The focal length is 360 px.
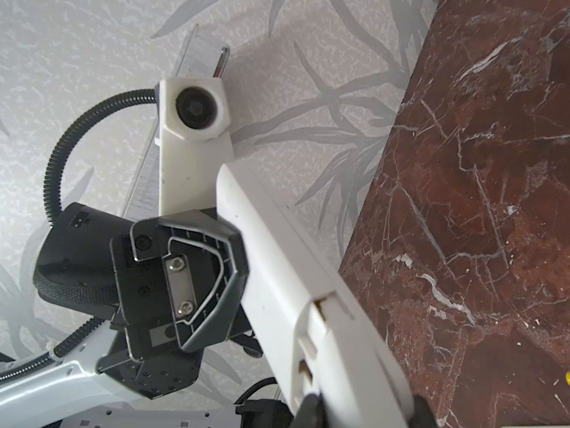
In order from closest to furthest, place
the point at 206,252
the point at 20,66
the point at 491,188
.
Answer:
the point at 206,252 < the point at 491,188 < the point at 20,66

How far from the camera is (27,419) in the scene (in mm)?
371

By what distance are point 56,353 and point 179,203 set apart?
0.720ft

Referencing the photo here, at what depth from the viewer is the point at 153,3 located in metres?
0.670

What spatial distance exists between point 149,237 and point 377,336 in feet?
0.483

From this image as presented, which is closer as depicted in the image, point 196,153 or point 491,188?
point 196,153

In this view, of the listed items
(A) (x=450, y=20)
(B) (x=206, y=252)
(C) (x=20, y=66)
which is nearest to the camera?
(B) (x=206, y=252)

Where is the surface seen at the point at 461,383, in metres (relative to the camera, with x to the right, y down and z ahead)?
(0.177, 0.160, 0.333)

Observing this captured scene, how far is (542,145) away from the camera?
313 millimetres

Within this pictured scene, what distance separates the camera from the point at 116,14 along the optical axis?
668mm

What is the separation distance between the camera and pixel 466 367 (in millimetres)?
331

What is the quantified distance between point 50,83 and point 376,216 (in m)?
0.582

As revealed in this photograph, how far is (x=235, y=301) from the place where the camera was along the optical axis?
0.521 ft

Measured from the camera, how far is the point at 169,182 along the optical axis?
22.9cm

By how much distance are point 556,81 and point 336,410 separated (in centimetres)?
39.4

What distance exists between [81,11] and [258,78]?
0.948 ft

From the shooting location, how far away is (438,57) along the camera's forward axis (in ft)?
1.892

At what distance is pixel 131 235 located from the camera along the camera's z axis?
0.203 m

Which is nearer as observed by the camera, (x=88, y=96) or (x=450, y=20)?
(x=450, y=20)

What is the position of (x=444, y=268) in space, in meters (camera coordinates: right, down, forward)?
(0.195, 0.063, 0.410)

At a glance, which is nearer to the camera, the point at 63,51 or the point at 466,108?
the point at 466,108

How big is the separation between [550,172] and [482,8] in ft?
1.059

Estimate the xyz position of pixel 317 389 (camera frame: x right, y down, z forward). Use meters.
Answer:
(0.009, 0.041, 0.092)
